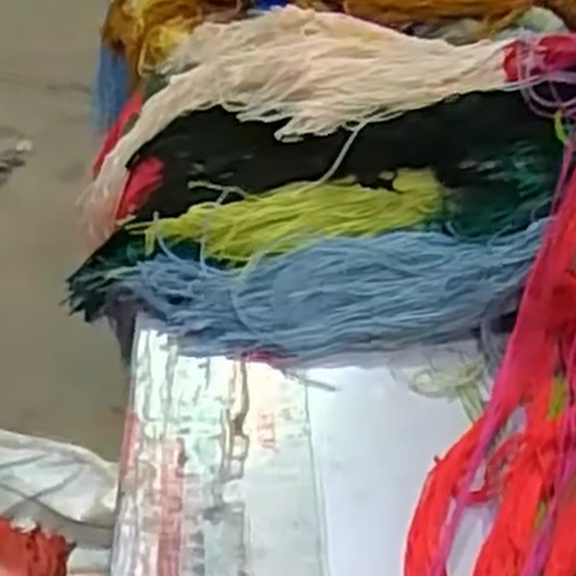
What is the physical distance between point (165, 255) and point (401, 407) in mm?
144

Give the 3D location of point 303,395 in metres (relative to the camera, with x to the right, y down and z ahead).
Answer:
(0.007, 0.050, 0.461)

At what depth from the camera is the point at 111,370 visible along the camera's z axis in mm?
1185

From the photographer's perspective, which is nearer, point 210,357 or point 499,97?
point 210,357

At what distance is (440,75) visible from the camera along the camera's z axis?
54.6 cm

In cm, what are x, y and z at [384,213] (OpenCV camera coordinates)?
(5.1, -3.9, 51.9)

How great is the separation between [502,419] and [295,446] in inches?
3.74

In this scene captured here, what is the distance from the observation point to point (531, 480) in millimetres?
411

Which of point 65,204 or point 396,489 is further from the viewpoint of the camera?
point 65,204

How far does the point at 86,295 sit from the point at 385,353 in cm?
16.1

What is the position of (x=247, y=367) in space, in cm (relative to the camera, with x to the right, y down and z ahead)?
(-1.9, 3.8, 47.3)

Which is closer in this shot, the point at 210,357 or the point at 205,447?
the point at 205,447

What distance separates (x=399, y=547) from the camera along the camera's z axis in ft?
1.31

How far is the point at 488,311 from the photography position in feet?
1.58

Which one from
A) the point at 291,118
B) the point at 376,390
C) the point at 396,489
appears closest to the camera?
the point at 396,489

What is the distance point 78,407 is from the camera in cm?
118.4

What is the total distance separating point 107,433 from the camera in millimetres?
1162

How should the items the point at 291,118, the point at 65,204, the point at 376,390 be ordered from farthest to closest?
the point at 65,204 → the point at 291,118 → the point at 376,390

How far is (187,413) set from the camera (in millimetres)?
447

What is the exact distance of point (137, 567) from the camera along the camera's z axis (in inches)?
15.33

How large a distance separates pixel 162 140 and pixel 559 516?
0.958ft

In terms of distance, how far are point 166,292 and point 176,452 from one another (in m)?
0.09

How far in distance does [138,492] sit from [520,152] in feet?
0.86
